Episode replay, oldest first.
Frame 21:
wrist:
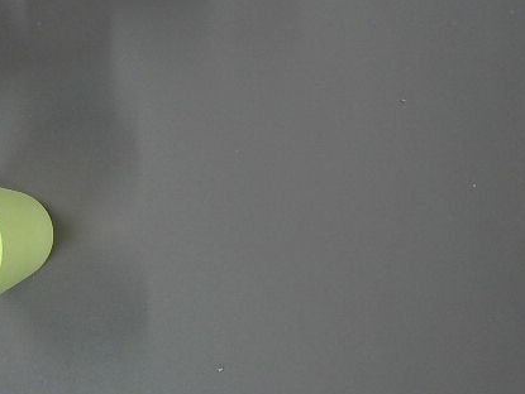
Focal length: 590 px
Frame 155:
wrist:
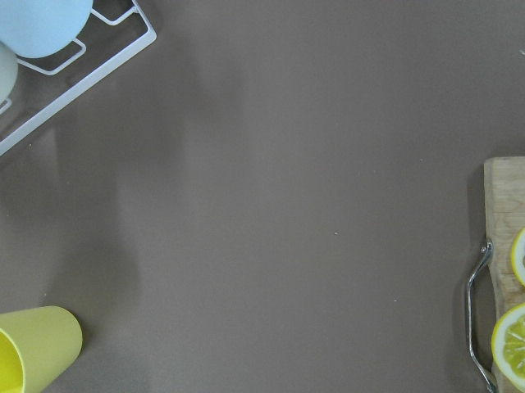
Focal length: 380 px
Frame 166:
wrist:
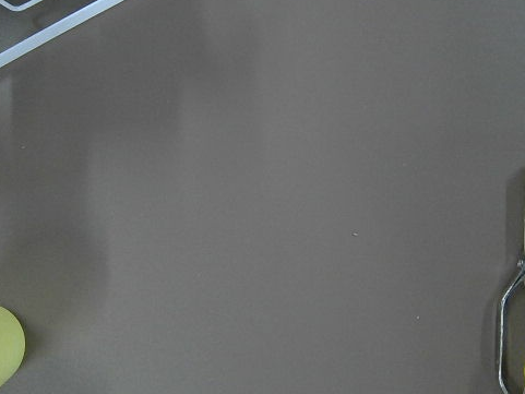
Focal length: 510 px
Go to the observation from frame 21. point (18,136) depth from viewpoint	0.389 metres
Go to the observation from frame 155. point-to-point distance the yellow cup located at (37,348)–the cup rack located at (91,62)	0.241 metres
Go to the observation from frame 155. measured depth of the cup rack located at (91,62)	0.342 metres
